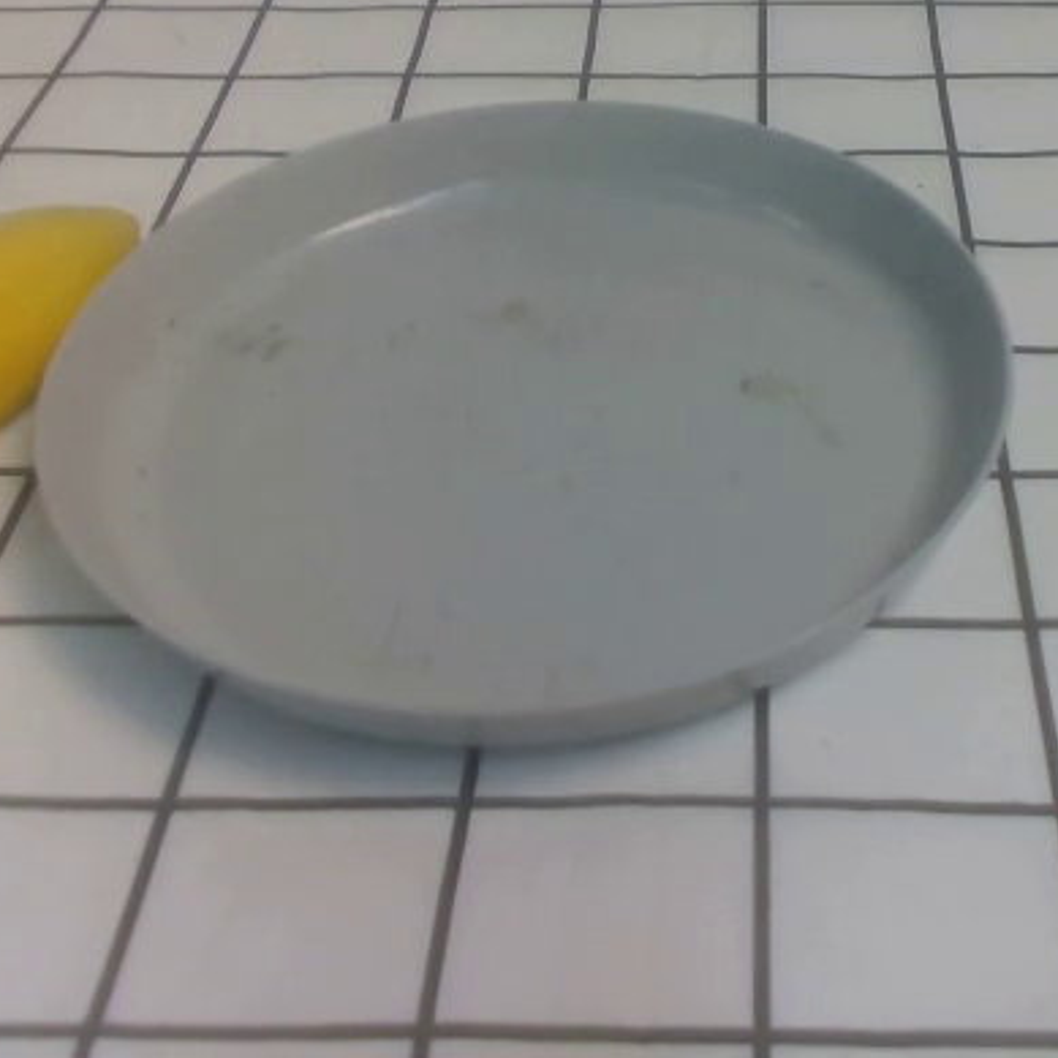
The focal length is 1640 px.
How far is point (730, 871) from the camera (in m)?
0.272
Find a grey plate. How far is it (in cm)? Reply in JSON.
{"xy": [523, 433], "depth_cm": 35.1}
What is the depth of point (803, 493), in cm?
33.6
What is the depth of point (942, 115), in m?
0.465
